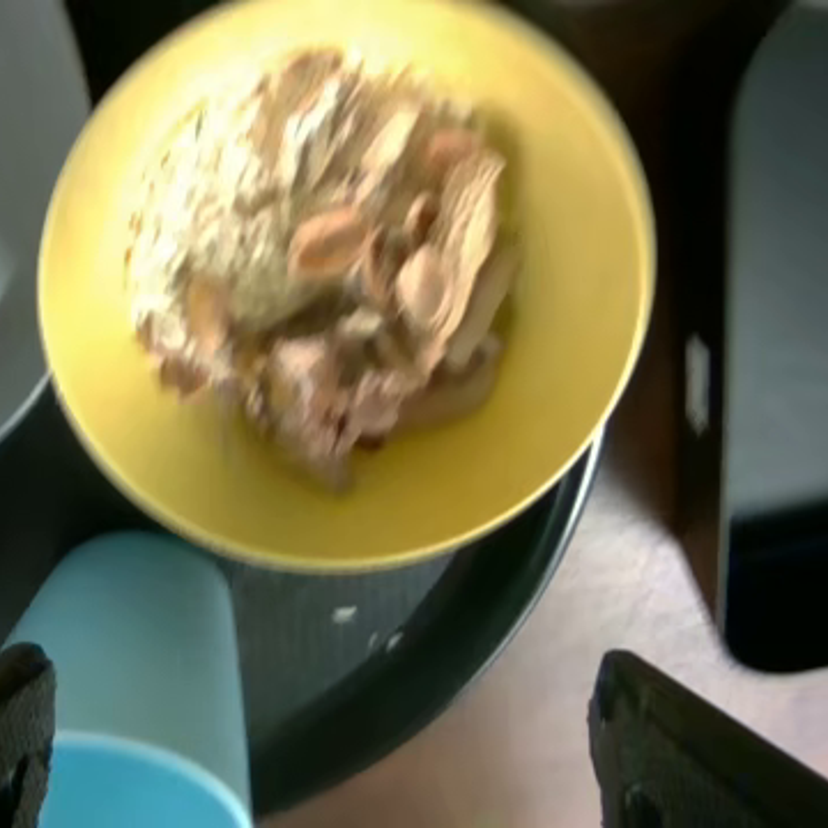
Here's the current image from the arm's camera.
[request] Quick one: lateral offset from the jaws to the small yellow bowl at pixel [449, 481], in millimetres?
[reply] right 33
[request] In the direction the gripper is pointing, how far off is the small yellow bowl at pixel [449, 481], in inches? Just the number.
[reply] 3.8
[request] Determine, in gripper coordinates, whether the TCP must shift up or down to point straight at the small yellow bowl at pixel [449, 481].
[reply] down
